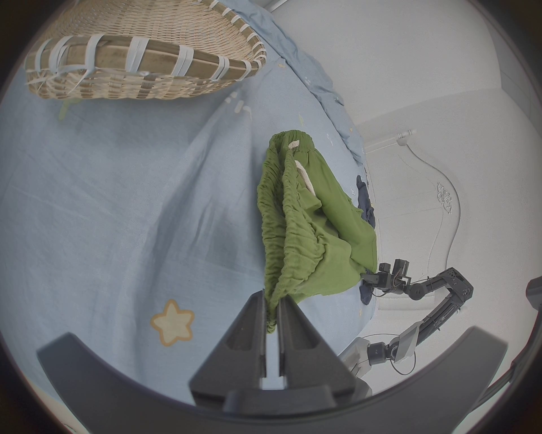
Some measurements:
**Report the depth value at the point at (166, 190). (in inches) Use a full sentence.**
The distance between the lens and the point at (166, 190) is 4.0 inches.

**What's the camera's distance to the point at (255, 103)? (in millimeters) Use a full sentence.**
From where the picture was taken, the point at (255, 103) is about 202 millimeters away.

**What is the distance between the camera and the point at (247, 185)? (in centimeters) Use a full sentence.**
The estimated depth of the point at (247, 185) from the camera is 16.4 centimeters.

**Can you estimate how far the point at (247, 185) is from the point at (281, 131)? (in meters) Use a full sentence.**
The direct distance between the point at (281, 131) and the point at (247, 185) works out to 0.147 meters.

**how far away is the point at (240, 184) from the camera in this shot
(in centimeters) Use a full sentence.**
The distance from the camera to the point at (240, 184) is 15.7 centimeters.

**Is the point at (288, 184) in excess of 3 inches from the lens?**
yes

